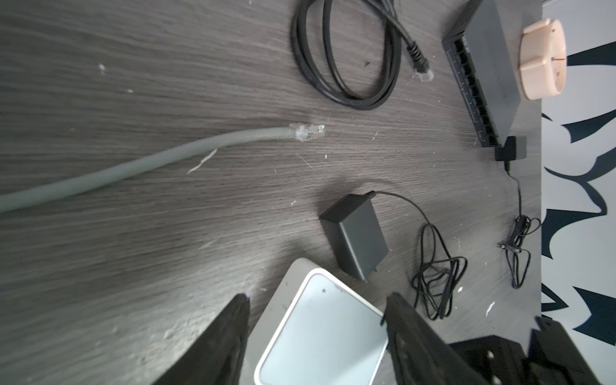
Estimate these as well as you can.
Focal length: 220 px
1. Hit the switch sideways toward the nearest side edge of the frame. Which way is that, right or left?
right
2. If the two objects switched spots, which would shift left in the camera's view, the black power adapter or the switch?
the switch
3. If this photo were converted to a disparity image with closer points shown lighter, which would be darker, the switch or the black power adapter?
the switch
